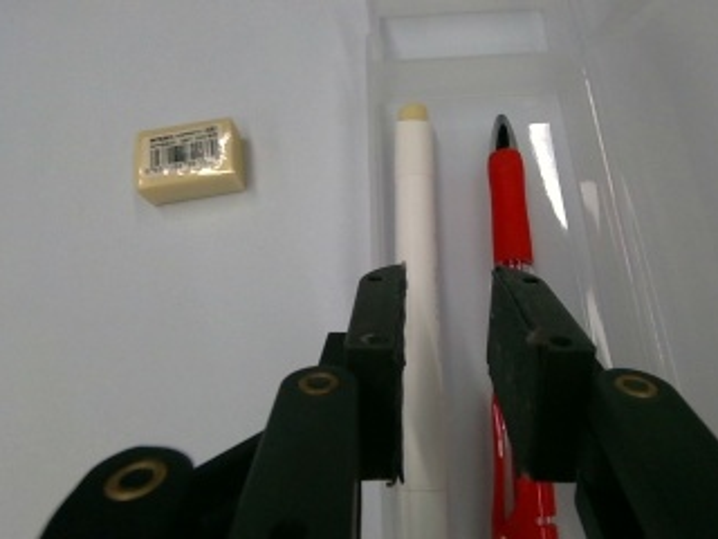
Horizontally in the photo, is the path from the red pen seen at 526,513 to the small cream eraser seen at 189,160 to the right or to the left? Left
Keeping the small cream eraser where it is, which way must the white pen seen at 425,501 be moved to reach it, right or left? Left
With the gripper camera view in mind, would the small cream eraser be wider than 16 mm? Yes
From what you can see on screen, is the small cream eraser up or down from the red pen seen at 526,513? Up
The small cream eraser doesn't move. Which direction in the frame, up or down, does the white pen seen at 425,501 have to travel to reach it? Up
